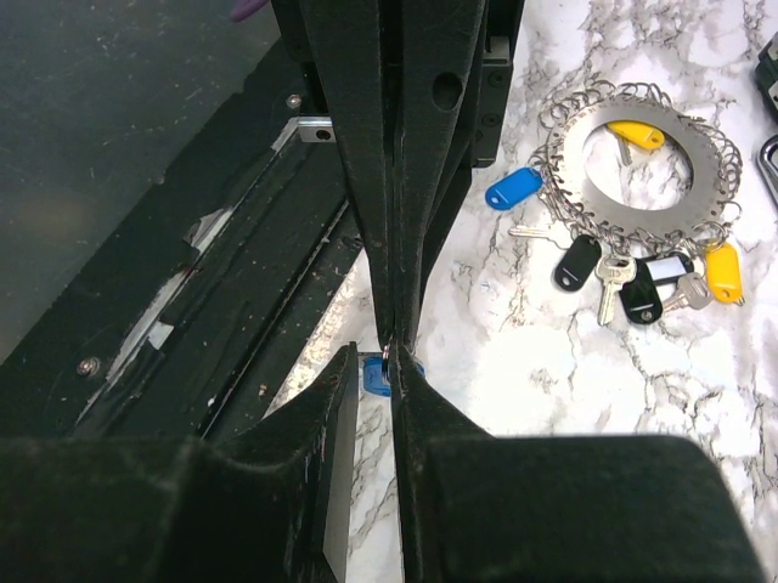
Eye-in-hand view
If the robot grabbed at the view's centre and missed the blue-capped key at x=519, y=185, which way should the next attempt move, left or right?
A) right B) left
A
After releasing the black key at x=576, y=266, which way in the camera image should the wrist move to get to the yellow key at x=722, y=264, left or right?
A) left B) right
B
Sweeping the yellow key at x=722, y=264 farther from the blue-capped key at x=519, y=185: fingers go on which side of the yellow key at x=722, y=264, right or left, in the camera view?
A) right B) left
B
